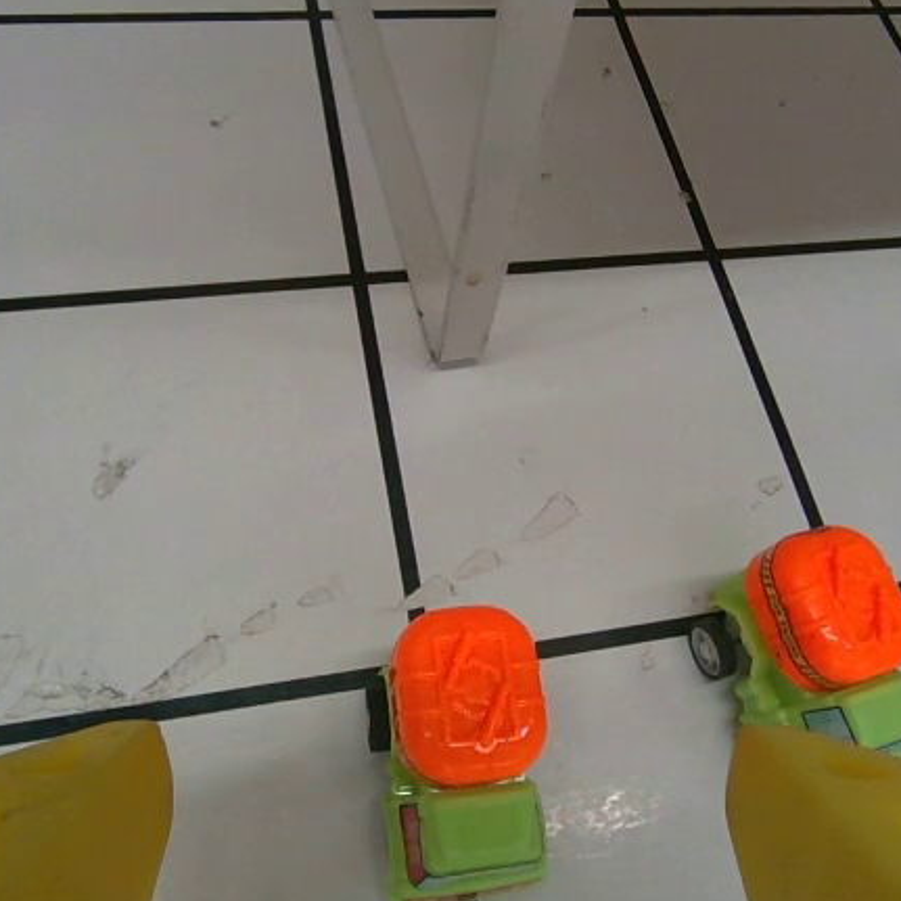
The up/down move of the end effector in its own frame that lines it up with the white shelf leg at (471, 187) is 5.0 centimetres up.
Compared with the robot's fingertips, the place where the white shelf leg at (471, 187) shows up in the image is higher.
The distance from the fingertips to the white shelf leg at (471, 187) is 10.2 centimetres.
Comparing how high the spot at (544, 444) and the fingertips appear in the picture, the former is higher.
